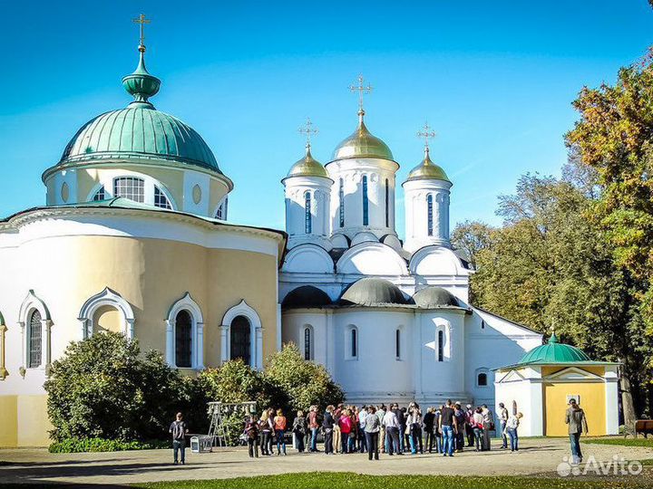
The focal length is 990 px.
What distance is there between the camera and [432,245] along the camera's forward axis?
4784cm

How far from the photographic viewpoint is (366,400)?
43188 mm

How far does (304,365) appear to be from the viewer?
3441cm

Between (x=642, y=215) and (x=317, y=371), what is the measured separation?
1442 centimetres

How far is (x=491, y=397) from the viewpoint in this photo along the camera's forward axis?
45719 millimetres

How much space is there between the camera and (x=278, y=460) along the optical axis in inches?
925

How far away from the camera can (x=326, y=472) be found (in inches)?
769

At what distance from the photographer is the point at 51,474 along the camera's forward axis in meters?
19.9

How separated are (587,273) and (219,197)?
15152mm

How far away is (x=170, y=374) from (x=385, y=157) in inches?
932

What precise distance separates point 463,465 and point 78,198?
21.0m

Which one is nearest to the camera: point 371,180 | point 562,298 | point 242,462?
point 242,462

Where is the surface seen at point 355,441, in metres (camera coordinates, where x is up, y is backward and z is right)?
(-5.30, -26.75, 0.77)

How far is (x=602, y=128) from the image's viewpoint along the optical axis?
2477 centimetres

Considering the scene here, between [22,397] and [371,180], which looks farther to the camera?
[371,180]

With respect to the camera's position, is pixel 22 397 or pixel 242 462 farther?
pixel 22 397

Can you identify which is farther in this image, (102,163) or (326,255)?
(326,255)

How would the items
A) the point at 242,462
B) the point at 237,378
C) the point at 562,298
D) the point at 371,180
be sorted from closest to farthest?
the point at 242,462, the point at 237,378, the point at 562,298, the point at 371,180

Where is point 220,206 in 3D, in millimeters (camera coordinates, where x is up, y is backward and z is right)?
(1523, -40250, -4274)

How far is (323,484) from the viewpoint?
675 inches

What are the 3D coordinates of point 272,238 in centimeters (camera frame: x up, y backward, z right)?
(22, -3791, -206)

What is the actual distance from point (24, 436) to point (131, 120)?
42.3 feet

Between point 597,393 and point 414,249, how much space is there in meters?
18.0
